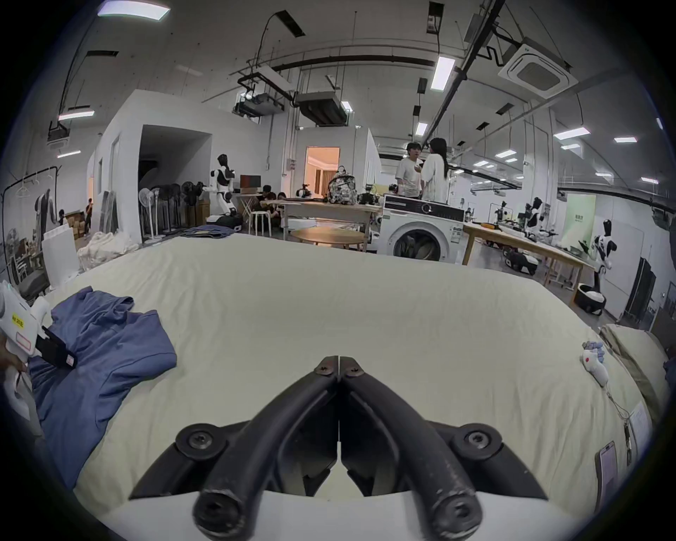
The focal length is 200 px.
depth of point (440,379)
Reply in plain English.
From the lens, point (440,379) is about 267 mm away.

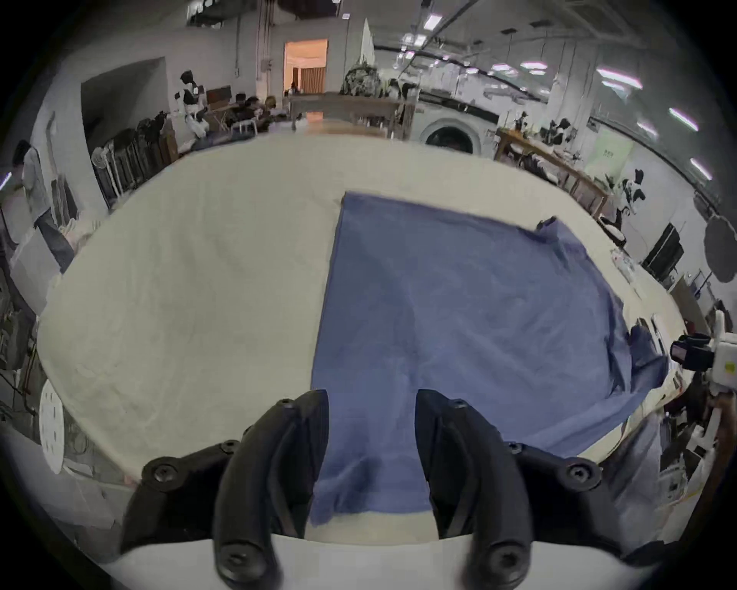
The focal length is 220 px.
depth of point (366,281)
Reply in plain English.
From the lens, point (366,281) is about 258 mm away.

